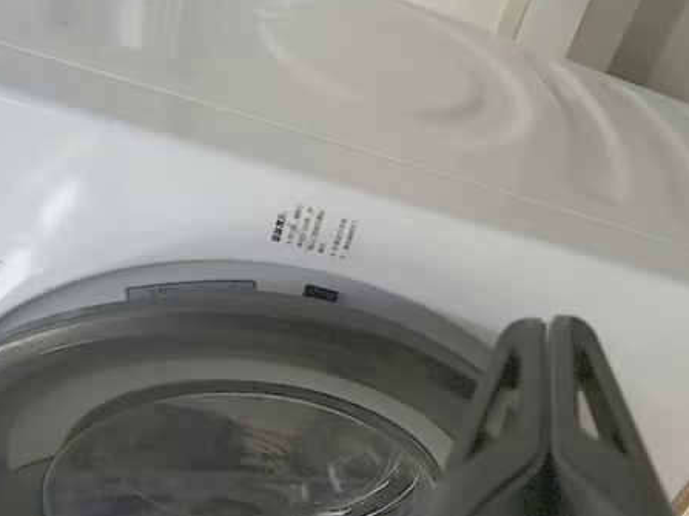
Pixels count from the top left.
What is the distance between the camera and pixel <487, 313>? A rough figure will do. 51 cm.
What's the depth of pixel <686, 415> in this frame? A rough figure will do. 55 cm.
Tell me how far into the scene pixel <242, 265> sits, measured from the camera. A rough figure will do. 51 cm.
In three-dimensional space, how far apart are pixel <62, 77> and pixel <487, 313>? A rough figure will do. 30 cm.
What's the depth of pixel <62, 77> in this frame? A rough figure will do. 50 cm.
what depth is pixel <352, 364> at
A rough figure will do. 48 cm.
